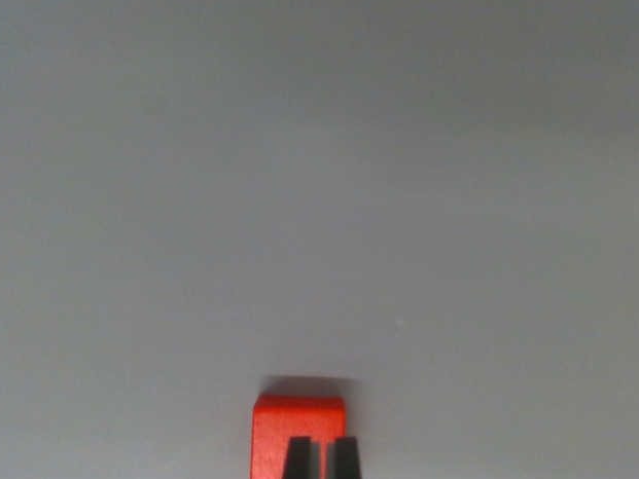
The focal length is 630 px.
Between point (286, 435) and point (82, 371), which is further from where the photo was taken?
point (82, 371)

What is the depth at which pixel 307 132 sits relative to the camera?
31.8 cm

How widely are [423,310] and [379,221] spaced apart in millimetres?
51

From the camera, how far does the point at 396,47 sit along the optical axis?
31.6 cm

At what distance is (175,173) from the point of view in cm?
31.9

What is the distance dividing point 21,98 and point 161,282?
11.5 centimetres

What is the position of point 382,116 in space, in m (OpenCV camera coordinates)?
(0.032, -0.062, 0.317)

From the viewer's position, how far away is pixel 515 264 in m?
0.32

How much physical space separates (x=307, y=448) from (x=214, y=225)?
0.20m

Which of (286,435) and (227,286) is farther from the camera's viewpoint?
(227,286)

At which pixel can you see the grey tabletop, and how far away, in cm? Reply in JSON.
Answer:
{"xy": [321, 198], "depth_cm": 31.9}

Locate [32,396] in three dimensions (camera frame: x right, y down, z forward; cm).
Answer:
(-14.5, 7.9, 32.2)

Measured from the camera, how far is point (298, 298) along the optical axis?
0.32 metres

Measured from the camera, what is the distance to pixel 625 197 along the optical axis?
0.32 metres

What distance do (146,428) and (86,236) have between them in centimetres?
10.2

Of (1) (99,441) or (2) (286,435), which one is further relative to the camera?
(1) (99,441)

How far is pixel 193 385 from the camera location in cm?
32.1

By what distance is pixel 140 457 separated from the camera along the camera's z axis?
0.32 meters

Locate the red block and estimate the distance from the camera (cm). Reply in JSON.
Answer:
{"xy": [297, 424], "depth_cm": 29.9}
